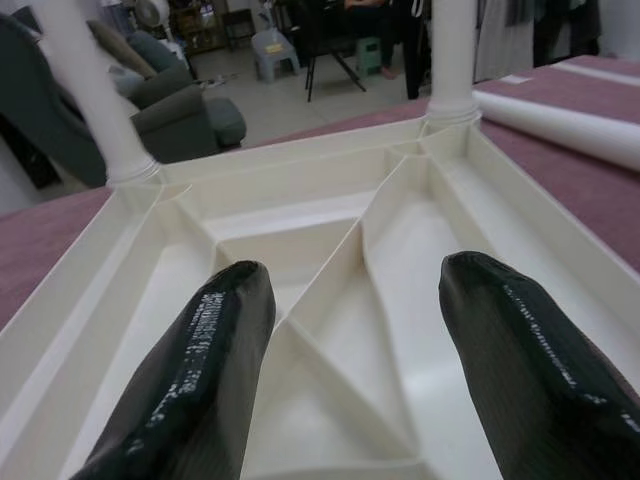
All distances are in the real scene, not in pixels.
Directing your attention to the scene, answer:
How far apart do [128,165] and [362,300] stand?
264 mm

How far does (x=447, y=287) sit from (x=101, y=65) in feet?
1.270

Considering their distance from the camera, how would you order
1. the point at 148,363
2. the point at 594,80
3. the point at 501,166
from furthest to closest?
the point at 594,80 → the point at 501,166 → the point at 148,363

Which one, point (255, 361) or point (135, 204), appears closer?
point (255, 361)

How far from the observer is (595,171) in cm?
34.7

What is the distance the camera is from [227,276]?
8.2cm

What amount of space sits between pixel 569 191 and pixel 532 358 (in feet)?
1.046

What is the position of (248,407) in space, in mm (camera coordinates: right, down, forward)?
(-14, 31, 76)

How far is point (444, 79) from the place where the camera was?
377mm

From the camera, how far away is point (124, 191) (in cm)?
37.9

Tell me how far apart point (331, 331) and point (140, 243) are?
168 millimetres

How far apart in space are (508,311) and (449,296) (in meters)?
0.028

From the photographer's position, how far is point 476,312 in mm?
81

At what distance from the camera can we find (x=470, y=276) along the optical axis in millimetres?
85

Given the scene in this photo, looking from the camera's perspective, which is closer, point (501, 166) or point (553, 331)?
point (553, 331)

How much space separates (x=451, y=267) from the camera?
0.096 meters

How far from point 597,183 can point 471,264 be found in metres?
0.314

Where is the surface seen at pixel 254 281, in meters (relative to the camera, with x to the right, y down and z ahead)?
(-0.015, 0.009, 0.087)

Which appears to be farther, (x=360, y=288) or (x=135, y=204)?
(x=135, y=204)

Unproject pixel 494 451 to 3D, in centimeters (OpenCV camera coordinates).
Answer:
(3.1, 3.9, 7.5)

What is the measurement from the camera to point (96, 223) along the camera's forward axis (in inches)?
13.06

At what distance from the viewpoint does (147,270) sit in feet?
0.992

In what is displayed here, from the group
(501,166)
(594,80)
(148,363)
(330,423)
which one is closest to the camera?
(148,363)
